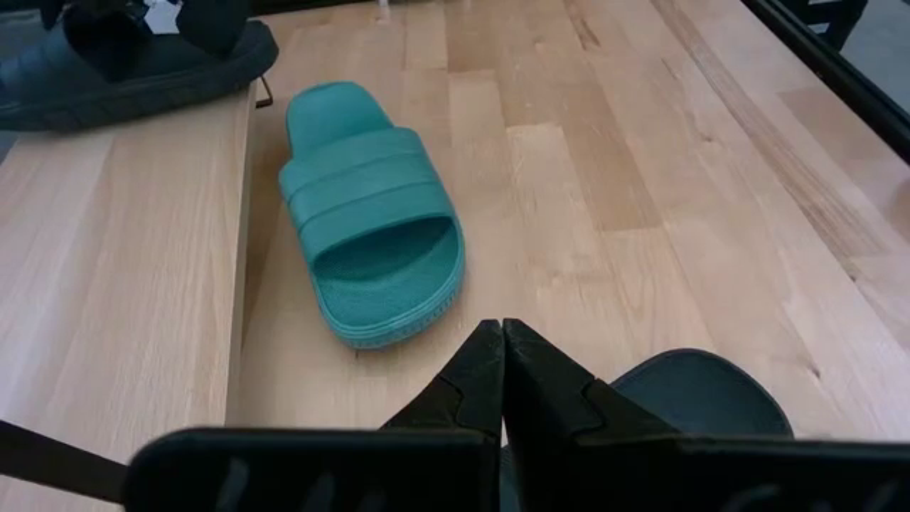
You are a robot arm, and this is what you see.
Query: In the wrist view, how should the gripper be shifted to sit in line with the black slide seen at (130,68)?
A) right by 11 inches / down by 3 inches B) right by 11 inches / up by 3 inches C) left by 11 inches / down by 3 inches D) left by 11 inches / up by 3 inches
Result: D
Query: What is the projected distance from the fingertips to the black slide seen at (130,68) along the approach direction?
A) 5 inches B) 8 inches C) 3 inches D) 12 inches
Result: D
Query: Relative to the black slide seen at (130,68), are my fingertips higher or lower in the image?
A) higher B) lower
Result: B
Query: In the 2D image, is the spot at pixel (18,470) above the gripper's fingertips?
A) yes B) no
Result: B
